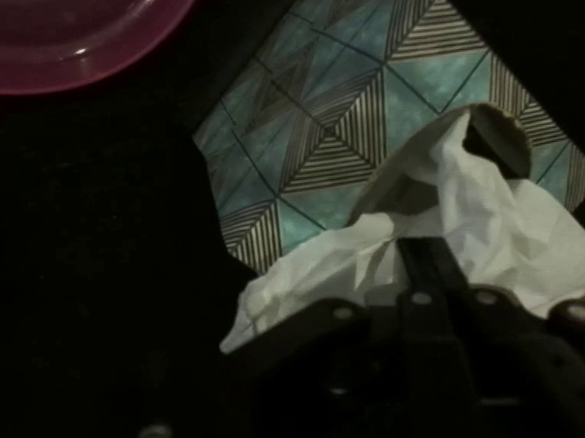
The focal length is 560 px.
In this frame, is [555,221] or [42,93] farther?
[42,93]

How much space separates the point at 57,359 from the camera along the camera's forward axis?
330 mm

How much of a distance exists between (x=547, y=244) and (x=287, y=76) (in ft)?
0.387

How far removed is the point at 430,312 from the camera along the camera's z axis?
0.396 ft

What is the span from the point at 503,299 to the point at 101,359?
0.900 feet

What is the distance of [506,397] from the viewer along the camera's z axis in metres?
0.100

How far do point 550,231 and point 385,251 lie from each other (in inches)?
2.68

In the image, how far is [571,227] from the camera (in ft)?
0.694

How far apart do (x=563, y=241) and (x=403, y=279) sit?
0.097 meters

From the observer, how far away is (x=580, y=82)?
1.152 ft

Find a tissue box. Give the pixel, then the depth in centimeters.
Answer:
[350,148], 18.4 centimeters

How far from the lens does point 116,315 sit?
32.8 centimetres

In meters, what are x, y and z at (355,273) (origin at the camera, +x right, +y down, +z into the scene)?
(0.020, 0.017, 0.179)

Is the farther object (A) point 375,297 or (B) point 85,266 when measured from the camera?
(B) point 85,266

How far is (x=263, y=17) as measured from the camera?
0.926 feet

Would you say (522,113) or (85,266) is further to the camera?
(85,266)

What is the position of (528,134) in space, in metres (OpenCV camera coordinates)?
(0.087, -0.031, 0.204)

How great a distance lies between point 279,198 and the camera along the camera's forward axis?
0.603ft
